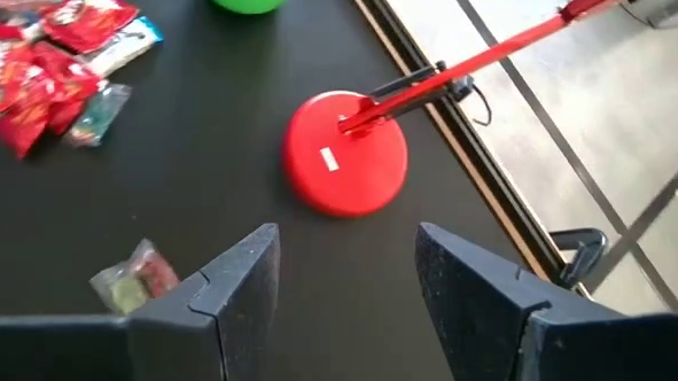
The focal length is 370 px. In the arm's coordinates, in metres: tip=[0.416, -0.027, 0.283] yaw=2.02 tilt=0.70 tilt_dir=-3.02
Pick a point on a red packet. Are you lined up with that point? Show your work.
Red packet: pixel (83, 21)
Where the gripper would land if lowered vertically: (255, 273)
Gap right in the picture ≈ -0.190 m
Gap up in the picture ≈ 0.244 m
Picture right, in the arm's axes = (cos(yaw), sin(yaw)) = (cos(2.02), sin(2.02)) = (-0.434, 0.901)
Picture up, in the arm's axes = (-sin(yaw), cos(yaw)) = (-0.901, -0.434)
Move = gap right × picture right + gap up × picture up = -0.190 × (-0.434, 0.901) + 0.244 × (-0.901, -0.434) = (-0.137, -0.277) m
Target = tip + move = (0.416, -0.027) + (-0.137, -0.277) = (0.279, -0.304) m
Length of the move = √((-0.137)² + (-0.277)²) = 0.309 m
Lined up (within 0.02 m)? 0.309 ≥ 0.02, so no
